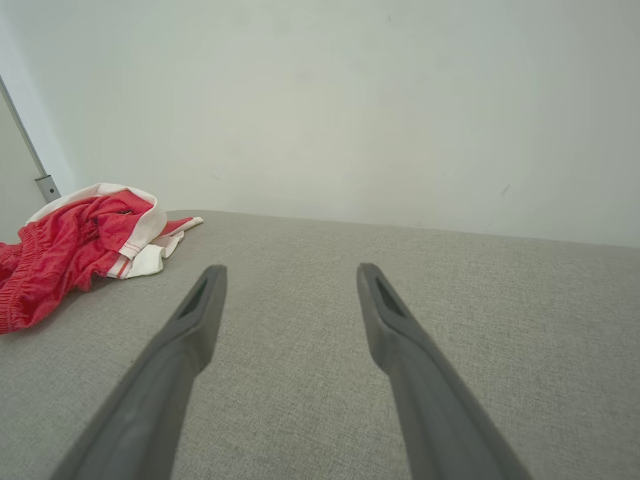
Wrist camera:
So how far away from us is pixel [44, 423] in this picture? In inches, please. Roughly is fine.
8 inches.
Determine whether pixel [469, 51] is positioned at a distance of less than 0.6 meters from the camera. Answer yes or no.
Yes.
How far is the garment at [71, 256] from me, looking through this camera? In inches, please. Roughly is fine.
13 inches.
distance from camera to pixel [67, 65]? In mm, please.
741 millimeters.
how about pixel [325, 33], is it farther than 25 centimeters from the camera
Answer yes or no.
Yes.
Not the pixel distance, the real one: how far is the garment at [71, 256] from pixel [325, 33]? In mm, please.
452 millimeters.
